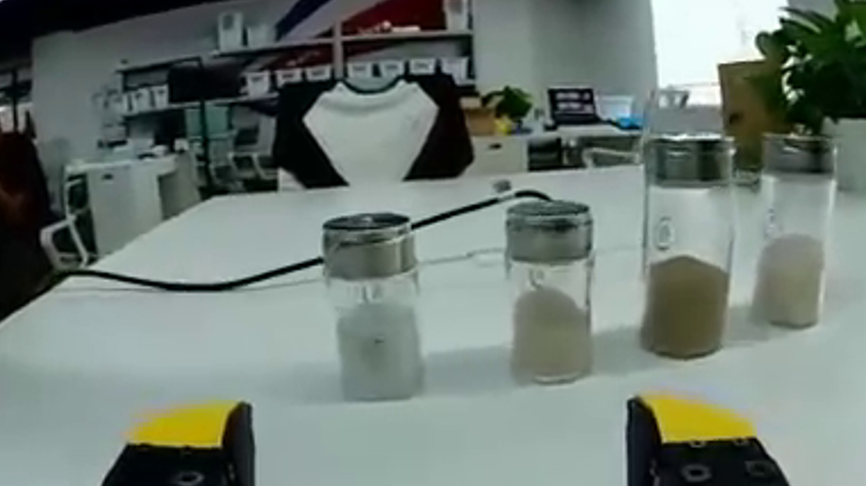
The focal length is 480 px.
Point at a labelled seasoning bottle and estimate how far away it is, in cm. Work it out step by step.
Location: (371, 273)
Endpoints: (338, 310), (417, 302)
Span in pixels = √((417 − 338)² + (310 − 302)²) = 79 px
Physical span ≈ 3.7 cm
Depth = focal length × physical span ÷ span in pixels = 480 × 3.7 ÷ 79 = 22.5 cm
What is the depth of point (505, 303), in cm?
33.8
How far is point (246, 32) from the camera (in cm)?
466.0
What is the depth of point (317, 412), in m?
0.210
